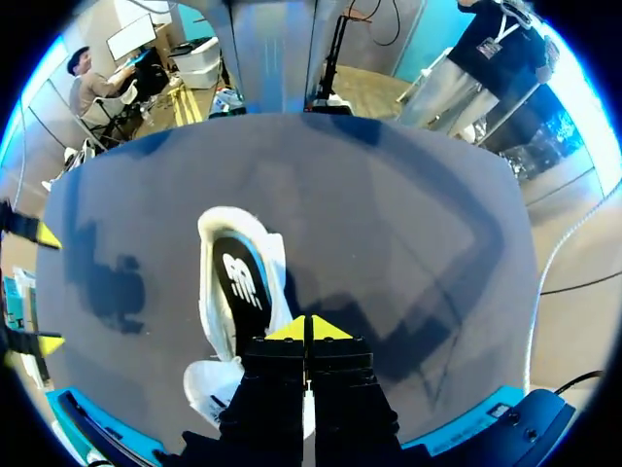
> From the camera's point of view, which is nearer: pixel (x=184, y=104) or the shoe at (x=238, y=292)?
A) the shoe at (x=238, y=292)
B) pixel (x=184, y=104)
A
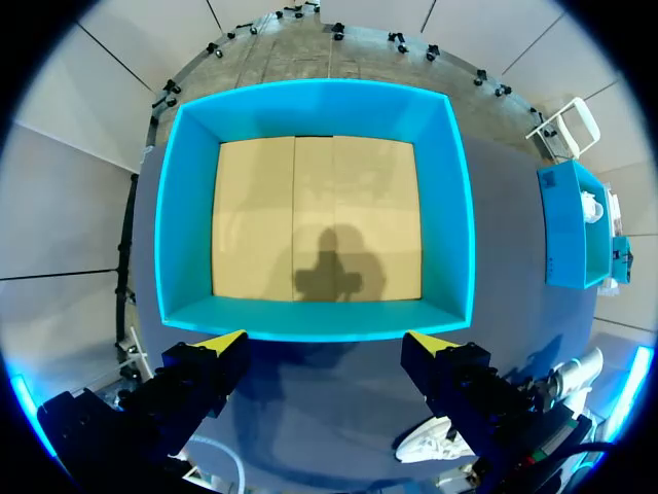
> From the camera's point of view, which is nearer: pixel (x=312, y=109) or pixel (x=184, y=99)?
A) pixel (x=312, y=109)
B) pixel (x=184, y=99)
A
